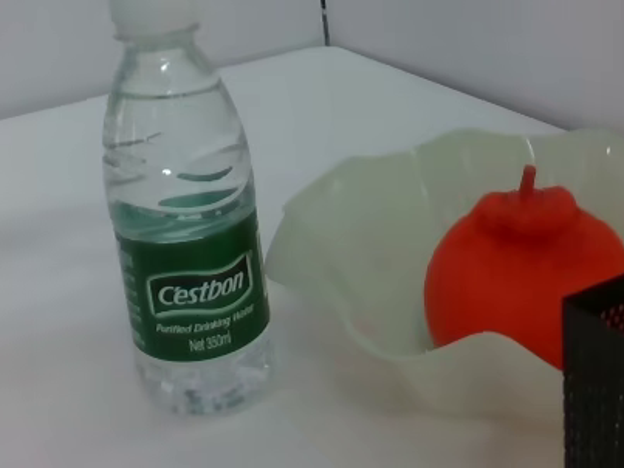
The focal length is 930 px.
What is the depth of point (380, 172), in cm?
49.3
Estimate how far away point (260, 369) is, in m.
0.400
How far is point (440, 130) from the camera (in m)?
0.686
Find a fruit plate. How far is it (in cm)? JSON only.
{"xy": [358, 234], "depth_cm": 46.7}
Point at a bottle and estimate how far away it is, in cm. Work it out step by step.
Position in the image: (177, 157)
Endpoints: (109, 205), (253, 185)
Size in the image = sqrt((253 - 109)^2 + (205 - 185)^2) = 145 px
Physical size ≈ 5.8 cm
Depth = focal length * physical size / size in the image = 930 * 5.8 / 145 = 37.2 cm
